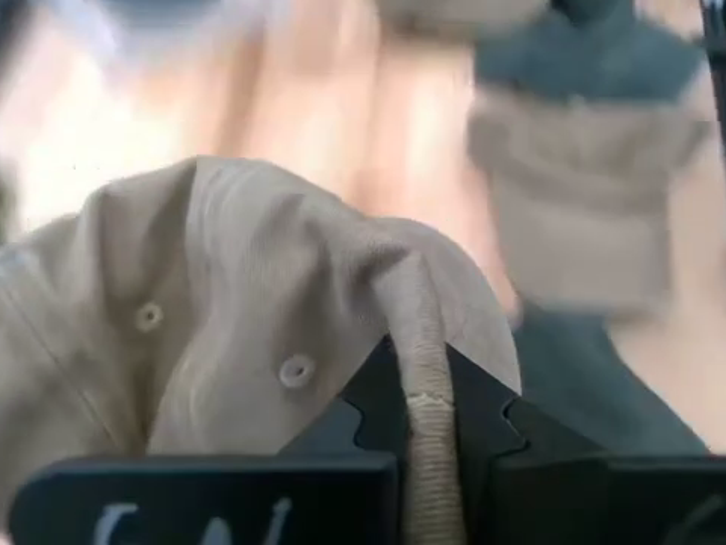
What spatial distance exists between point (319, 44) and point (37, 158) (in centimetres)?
29.3

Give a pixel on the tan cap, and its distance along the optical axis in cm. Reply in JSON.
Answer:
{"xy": [419, 356], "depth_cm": 8.8}

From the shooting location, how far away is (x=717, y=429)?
357 millimetres

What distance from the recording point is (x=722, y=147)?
45.2 centimetres

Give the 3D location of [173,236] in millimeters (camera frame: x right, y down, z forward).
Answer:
(-71, -13, 183)

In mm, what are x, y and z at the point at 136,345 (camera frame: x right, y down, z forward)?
(-84, 27, 182)

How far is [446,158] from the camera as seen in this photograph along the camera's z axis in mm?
452

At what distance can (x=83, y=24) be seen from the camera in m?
0.46

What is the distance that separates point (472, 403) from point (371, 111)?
436 millimetres

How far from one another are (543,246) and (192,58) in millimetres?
391

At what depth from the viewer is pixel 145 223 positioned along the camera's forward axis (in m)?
0.18

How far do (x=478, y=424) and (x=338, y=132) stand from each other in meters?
0.43

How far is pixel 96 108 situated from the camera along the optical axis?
47.8 centimetres

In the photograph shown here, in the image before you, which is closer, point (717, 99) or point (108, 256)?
point (108, 256)

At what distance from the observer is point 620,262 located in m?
0.41

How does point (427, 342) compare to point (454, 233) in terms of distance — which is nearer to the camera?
point (427, 342)

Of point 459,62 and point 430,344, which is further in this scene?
point 459,62

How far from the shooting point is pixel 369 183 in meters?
0.44
